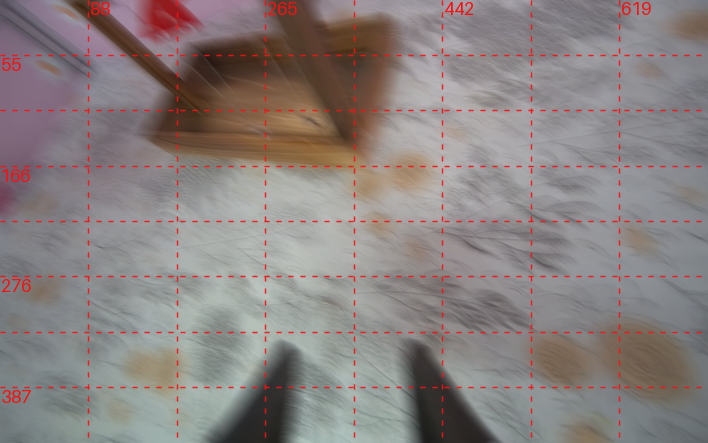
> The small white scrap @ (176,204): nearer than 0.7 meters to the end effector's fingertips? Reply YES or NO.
YES
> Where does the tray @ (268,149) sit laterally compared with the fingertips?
0.082 meters left, more or less.
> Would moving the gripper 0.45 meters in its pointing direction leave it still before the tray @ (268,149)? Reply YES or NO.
NO
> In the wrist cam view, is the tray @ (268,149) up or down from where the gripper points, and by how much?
Target offset 0.037 meters up.
